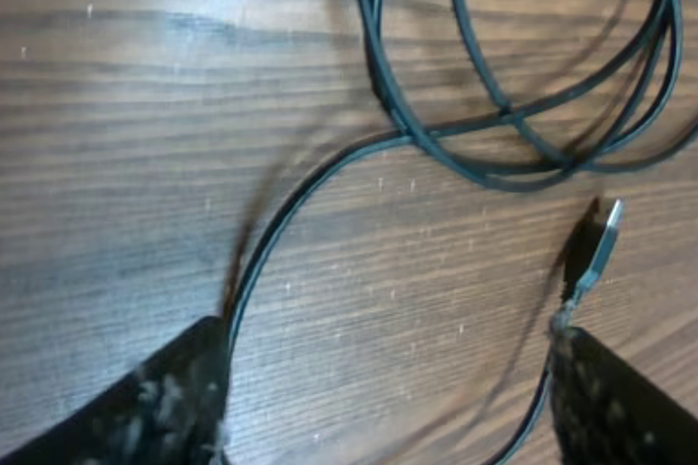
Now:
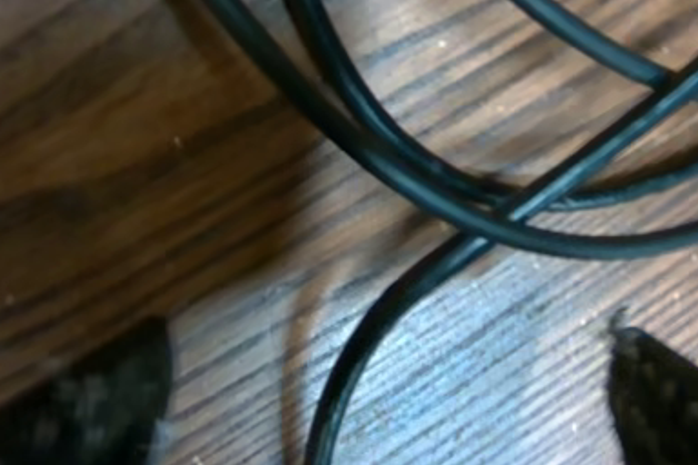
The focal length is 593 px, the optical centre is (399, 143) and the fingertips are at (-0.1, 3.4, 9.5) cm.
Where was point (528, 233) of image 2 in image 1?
[434, 143]
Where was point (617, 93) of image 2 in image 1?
[485, 110]
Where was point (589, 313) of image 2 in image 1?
[425, 228]
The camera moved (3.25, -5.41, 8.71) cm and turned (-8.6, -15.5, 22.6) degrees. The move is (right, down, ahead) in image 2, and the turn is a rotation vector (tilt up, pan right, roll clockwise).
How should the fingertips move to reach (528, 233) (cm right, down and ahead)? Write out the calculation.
Same point in image 1: (434, 143)
Lens distortion: small
Without the rotation = (434, 143) rotated by (8.6, 15.5, -22.6) degrees = (578, 5)
Parallax in y = 5 - 233 = -228 px
Pixels from centre = 5 - 143 = -138 px
Depth = (focal length * move down - pixels from centre * move ahead) / parallax = (593 * (-5.41) - (-138) * 8.71) / (-228) = (-3208.13 - (-1201.98)) / (-228) = -2006.15 / (-228) = 8.8 cm
Right of the camera = (x - centre x) * depth / focal length = (528 - 399) * 8.8 / 593 = 1.9 cm
Down from the camera = (y - centre y) * depth / focal length = (233 - 143) * 8.8 / 593 = 1.3 cm
Offset = (right, down, depth) - fingertips = (1.9, 1.3, 8.8) - (-0.1, 3.4, 9.5) = (2.0, -2.1, -0.7) cm
Between the fingers? no
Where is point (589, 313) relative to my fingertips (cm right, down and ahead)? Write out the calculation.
Same point in image 1: (425, 228)
Lens distortion: small
Without the rotation = (425, 228) rotated by (8.6, 15.5, -22.6) degrees = (602, 93)
Parallax in y = 93 - 313 = -220 px
Pixels from centre = 93 - 143 = -50 px
Depth = (focal length * move down - pixels from centre * move ahead) / parallax = (593 * (-5.41) - (-50) * 8.71) / (-220) = (-3208.13 - (-435.5)) / (-220) = -2772.63 / (-220) = 12.6 cm
Right of the camera = (x - centre x) * depth / focal length = (589 - 399) * 12.6 / 593 = 4.0 cm
Down from the camera = (y - centre y) * depth / focal length = (313 - 143) * 12.6 / 593 = 3.6 cm
Offset = (right, down, depth) - fingertips = (4.0, 3.6, 12.6) - (-0.1, 3.4, 9.5) = (4.1, 0.2, 3.1) cm
Between the fingers? no
